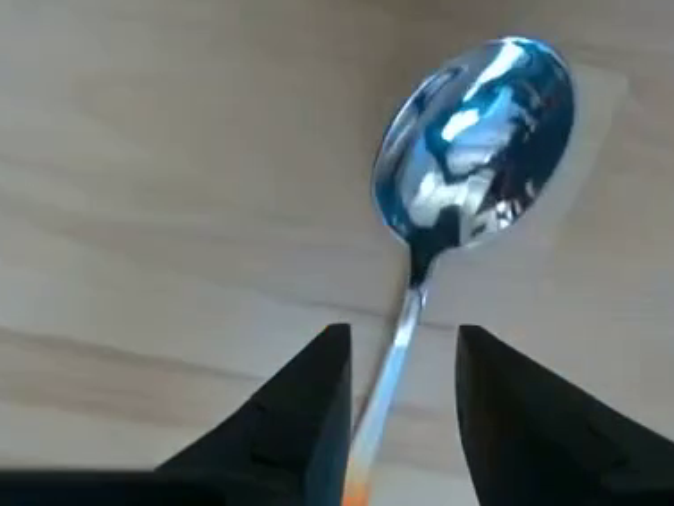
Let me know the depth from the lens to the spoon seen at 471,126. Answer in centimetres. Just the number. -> 10.8
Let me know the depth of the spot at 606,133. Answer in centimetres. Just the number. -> 11.4
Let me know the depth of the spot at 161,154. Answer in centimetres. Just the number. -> 11.7
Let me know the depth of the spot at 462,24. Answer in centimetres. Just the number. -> 10.5
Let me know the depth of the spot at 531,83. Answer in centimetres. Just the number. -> 10.5
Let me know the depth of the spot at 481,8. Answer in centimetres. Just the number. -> 10.3
